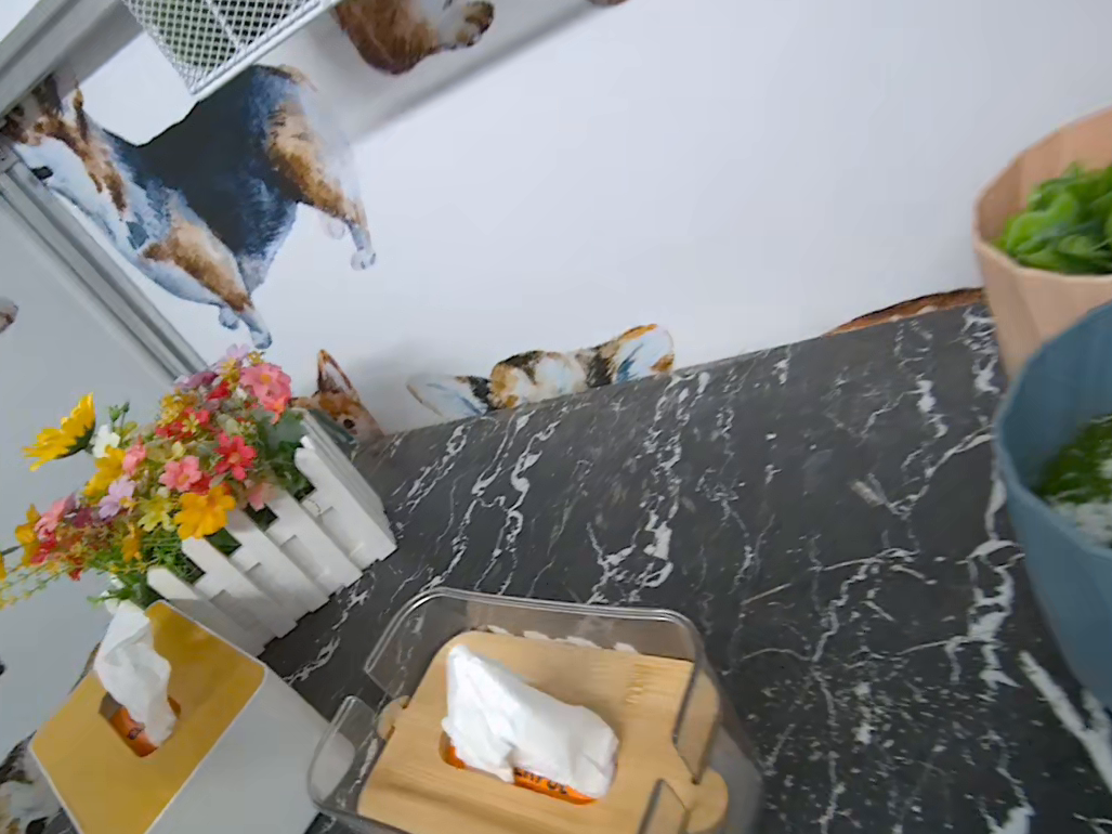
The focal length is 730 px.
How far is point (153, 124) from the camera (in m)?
0.663
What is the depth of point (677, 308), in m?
0.623
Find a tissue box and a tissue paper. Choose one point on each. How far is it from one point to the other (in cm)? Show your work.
Tissue box: at (191, 818), depth ≈ 42.1 cm
Tissue paper: at (508, 728), depth ≈ 30.3 cm
Offset in the image plane ≈ 20.8 cm
Depth offset = 42.1 - 30.3 = 11.8 cm
Straight-line distance = √(offset in the image plane² + depth offset²) = √(20.8² + 11.8²) = 23.9 cm
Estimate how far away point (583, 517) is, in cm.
55.2
